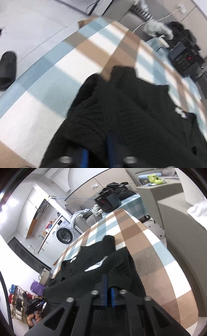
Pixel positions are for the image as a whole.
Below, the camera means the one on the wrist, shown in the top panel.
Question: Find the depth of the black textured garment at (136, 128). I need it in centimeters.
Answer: 15.9 cm

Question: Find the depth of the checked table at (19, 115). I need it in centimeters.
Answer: 13.7 cm

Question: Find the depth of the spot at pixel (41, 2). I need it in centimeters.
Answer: 147.7 cm

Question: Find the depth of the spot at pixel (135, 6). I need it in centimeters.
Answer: 149.4 cm

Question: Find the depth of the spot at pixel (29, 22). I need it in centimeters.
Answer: 110.3 cm

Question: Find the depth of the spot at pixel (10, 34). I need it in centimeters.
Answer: 89.1 cm

